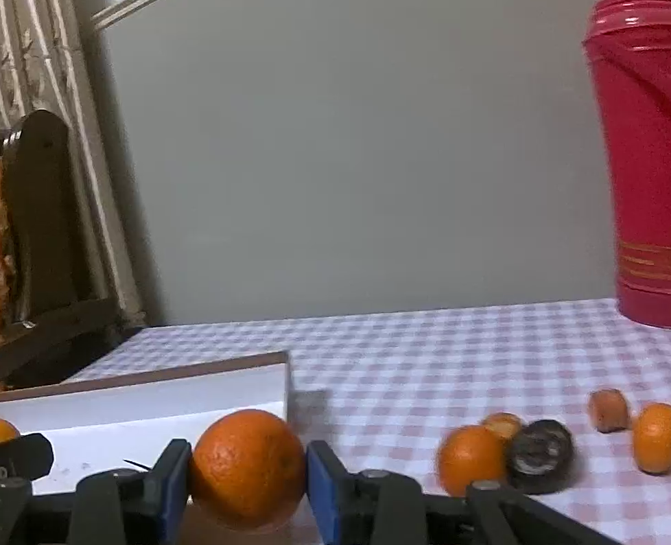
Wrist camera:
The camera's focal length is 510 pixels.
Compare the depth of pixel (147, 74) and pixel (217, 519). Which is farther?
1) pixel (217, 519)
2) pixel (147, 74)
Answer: 2)
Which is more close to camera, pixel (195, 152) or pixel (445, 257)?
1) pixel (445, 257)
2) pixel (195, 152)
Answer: 1)
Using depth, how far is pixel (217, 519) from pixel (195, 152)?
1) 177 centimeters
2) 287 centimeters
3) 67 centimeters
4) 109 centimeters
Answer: 3)
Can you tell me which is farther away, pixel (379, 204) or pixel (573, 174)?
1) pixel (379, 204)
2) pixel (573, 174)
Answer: 1)
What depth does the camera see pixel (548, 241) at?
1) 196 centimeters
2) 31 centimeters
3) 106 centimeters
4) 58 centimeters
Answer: 4)
